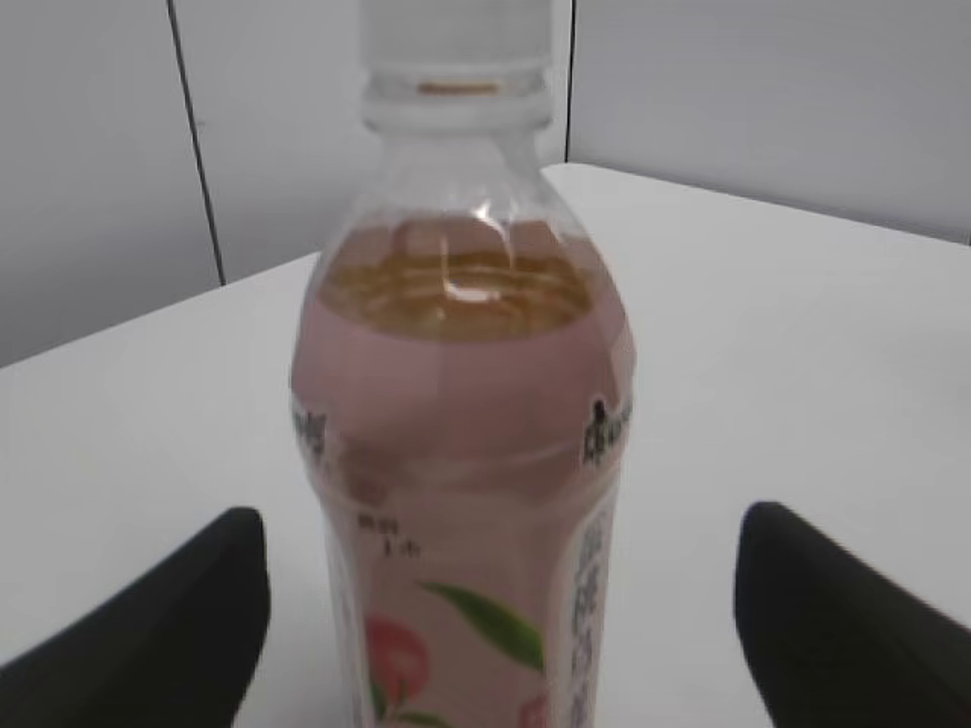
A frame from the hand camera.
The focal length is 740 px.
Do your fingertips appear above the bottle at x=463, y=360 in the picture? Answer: No.
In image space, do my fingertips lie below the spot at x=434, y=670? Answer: No.
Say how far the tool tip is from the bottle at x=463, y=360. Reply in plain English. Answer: Straight-line range from the fingertips to the bottle at x=463, y=360: 3.4 cm.
